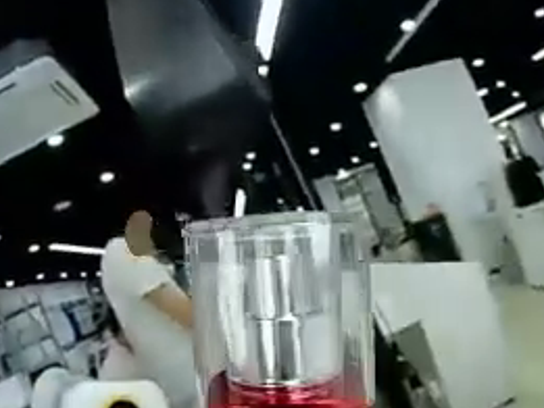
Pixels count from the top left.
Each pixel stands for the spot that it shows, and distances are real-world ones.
Euclidean distance pixel (432, 384) to pixel (332, 42)	3.1 m.
camera range to pixel (363, 61)	4.4 m.
dist pixel (363, 61) to pixel (65, 279)	4.3 m.
nearer to lens (pixel (432, 384) / pixel (65, 279))	Pixel (432, 384).
additional distance pixel (319, 148) beyond pixel (332, 42)	1.8 m.
pixel (470, 142) camera distance	4.5 m.
pixel (501, 155) distance from lens	4.4 m.
estimated 3D distance, pixel (319, 148) to pixel (470, 142)	2.0 m.
